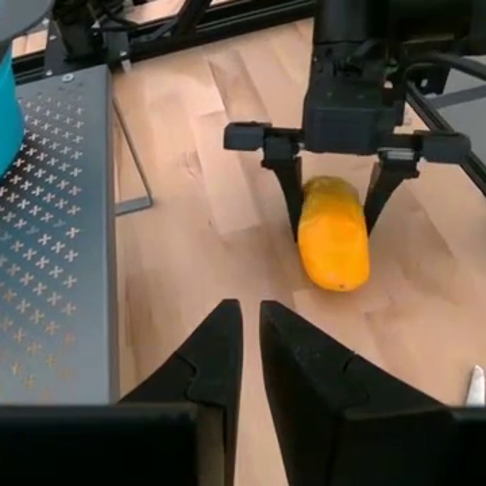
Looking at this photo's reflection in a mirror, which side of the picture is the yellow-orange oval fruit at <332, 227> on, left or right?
Left
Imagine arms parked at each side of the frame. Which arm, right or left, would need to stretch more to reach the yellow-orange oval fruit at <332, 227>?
Left
